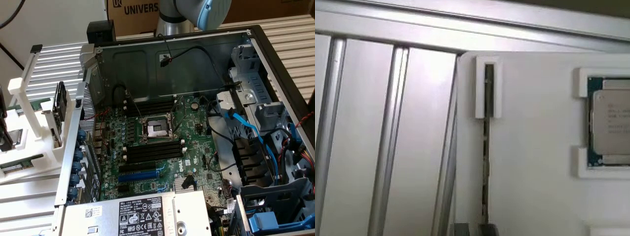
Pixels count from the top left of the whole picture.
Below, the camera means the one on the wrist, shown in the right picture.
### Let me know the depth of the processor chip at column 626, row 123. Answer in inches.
9.0 in.

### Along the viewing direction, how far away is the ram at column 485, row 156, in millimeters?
I'd say 229 mm.

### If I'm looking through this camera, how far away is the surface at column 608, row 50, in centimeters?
It's 25.1 cm away.

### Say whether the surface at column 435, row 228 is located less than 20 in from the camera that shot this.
yes

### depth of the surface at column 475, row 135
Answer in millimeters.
Approximately 236 mm.

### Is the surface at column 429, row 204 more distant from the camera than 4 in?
yes

